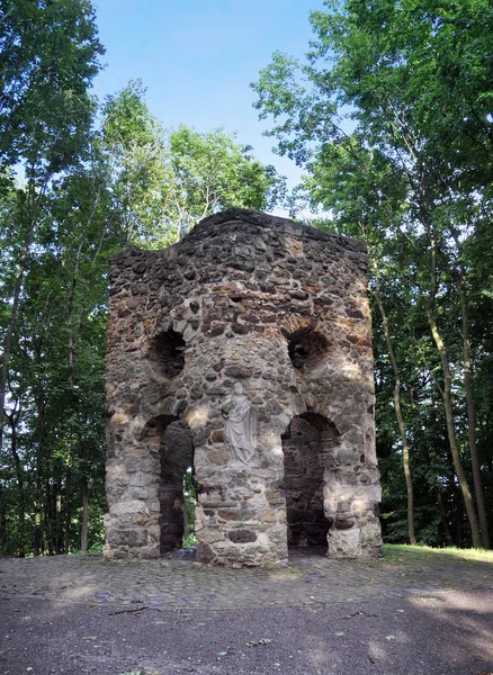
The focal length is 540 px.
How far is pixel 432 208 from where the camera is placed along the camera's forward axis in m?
14.2

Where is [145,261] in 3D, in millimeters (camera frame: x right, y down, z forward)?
(-1702, -1284, 9047)

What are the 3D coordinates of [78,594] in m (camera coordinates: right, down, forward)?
(-1.75, 2.67, 5.57)

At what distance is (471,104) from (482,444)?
1115 centimetres

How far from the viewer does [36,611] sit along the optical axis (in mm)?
4852

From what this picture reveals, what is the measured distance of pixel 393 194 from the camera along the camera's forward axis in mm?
15234

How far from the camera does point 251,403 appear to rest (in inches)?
293

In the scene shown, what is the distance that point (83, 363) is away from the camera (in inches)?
581

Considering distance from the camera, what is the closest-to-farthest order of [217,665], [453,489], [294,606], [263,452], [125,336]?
[217,665] < [294,606] < [263,452] < [125,336] < [453,489]

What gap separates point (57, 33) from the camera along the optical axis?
12.4 meters

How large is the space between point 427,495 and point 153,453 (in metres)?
11.6

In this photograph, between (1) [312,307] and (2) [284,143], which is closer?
(1) [312,307]

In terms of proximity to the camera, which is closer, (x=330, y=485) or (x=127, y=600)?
(x=127, y=600)

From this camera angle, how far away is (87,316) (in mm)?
16672

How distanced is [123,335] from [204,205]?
14.7m

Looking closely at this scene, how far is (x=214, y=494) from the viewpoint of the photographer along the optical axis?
719cm

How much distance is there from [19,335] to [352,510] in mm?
13107

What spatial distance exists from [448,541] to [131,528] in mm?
11669

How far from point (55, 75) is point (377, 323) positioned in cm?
1186

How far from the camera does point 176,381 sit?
26.7ft

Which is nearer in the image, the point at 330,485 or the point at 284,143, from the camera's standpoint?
the point at 330,485

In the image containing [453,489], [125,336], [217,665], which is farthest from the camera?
[453,489]

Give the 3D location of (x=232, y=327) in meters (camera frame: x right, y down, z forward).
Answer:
(-0.20, -0.14, 7.65)
